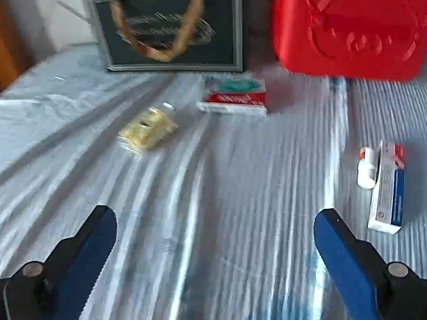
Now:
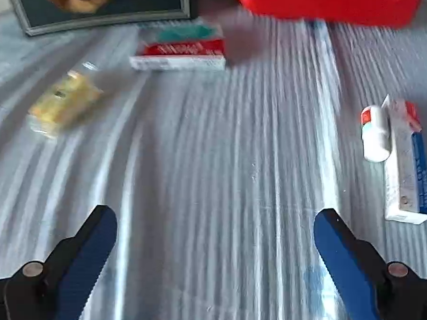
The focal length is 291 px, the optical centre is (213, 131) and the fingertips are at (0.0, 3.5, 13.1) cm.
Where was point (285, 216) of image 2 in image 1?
[297, 219]
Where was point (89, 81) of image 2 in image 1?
[167, 116]
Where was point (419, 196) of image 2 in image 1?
[393, 213]
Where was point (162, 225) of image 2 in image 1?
[217, 218]
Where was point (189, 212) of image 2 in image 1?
[235, 211]
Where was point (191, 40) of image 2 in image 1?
[242, 92]
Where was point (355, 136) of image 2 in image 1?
[353, 168]
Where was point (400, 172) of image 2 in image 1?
[381, 195]
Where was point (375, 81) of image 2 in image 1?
[377, 127]
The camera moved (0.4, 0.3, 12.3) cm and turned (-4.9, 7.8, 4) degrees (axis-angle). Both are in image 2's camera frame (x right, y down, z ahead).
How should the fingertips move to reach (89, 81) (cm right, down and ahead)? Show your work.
In image 1: (167, 116)
Lens distortion: too large to triangulate
Depth ≈ 28.4 cm
Right of the camera ≈ -13.1 cm
Down from the camera ≈ -5.3 cm
From the fingertips = (right, down, depth) − fingertips = (-13.1, -5.3, 28.4) − (0.0, 3.5, 13.1) = (-13.1, -8.8, 15.3) cm
Between the fingers? no
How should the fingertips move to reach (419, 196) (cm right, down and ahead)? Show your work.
In image 1: (393, 213)
Lens distortion: noticeable, but triangulation still works here
Corrected for the turn = (393, 213) rotated by (4.9, -7.8, -4) degrees = (344, 172)
Disparity in x = 344 − 419 = -75 px
Pixels from centre = 344 − 213 = 131 px
Depth = (focal length × move right − pixels from centre × move ahead) ÷ disparity = (291 × 0.4 − 131 × 12.3) ÷ (-75) = (116.4 − 1611.3) ÷ (-75) = -1494.9 ÷ (-75) = 19.9 cm
Right of the camera ≈ 17.7 cm
Down from the camera ≈ 5.6 cm
From the fingertips = (right, down, depth) − fingertips = (17.7, 5.6, 19.9) − (0.0, 3.5, 13.1) = (17.7, 2.1, 6.8) cm
Between the fingers? no
